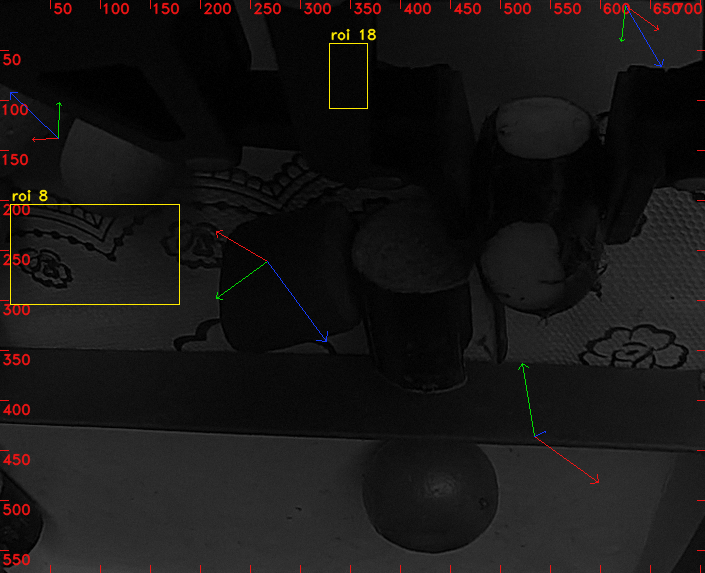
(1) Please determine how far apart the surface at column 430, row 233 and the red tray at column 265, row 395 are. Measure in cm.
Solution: 7.6
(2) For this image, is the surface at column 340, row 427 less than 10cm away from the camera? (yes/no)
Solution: no
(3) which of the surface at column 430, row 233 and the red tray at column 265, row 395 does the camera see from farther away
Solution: red tray at column 265, row 395
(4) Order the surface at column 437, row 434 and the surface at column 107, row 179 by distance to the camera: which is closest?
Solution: surface at column 107, row 179
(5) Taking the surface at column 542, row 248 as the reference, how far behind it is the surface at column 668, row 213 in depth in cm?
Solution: 4.4
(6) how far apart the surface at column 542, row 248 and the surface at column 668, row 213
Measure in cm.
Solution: 6.1
